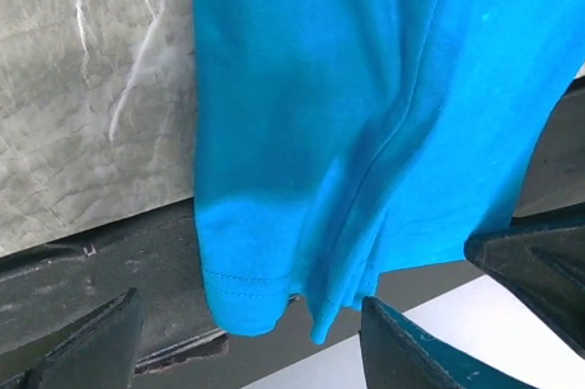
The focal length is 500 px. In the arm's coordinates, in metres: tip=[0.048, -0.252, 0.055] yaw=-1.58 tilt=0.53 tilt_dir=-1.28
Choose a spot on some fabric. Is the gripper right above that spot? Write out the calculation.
Fabric: at (382, 76)
Going straight down, the gripper lands at: (199, 233)
Error right in the picture ≈ 0.067 m
Error up in the picture ≈ 0.046 m
Picture right, in the arm's axes = (cos(yaw), sin(yaw)) = (cos(-1.58), sin(-1.58)) = (-0.009, -1.000)
Picture up, in the arm's axes = (-sin(yaw), cos(yaw)) = (1.000, -0.009)
Move = error right × picture right + error up × picture up = 0.067 × (-0.009, -1.000) + 0.046 × (1.000, -0.009) = (0.045, -0.067) m
Target = tip + move = (0.048, -0.252) + (0.045, -0.067) = (0.093, -0.319) m
Length of the move = √(0.045² + (-0.067)²) = 0.081 m
Lined up (within 0.02 m)? 0.081 ≥ 0.02, so no
